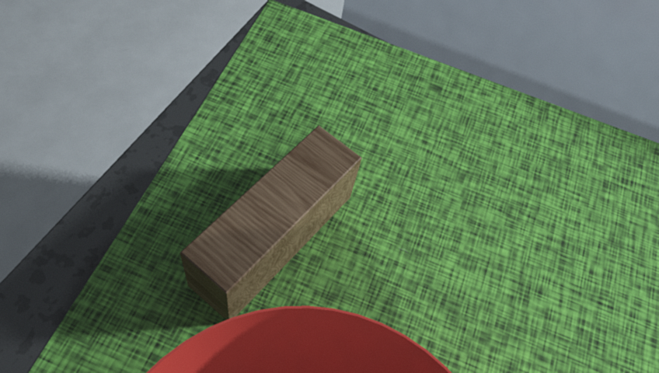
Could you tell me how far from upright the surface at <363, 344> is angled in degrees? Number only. 8
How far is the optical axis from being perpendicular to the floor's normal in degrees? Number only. 60
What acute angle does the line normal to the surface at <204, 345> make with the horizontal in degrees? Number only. 7
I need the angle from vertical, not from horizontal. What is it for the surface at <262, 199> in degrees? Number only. 90
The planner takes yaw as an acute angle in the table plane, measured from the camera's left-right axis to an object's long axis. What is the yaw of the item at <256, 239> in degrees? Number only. 50
